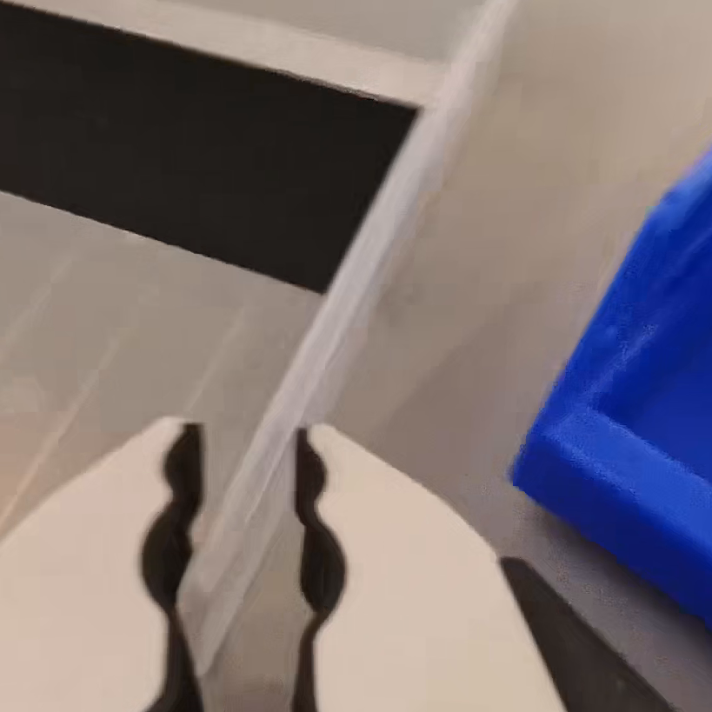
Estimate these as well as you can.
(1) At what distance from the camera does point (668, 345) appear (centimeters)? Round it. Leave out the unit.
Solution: 22
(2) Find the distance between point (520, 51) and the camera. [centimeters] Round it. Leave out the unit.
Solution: 34
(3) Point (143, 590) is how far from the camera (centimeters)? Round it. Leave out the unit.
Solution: 8
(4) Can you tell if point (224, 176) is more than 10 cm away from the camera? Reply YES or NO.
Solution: YES.
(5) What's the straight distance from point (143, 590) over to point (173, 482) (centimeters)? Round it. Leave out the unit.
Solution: 3
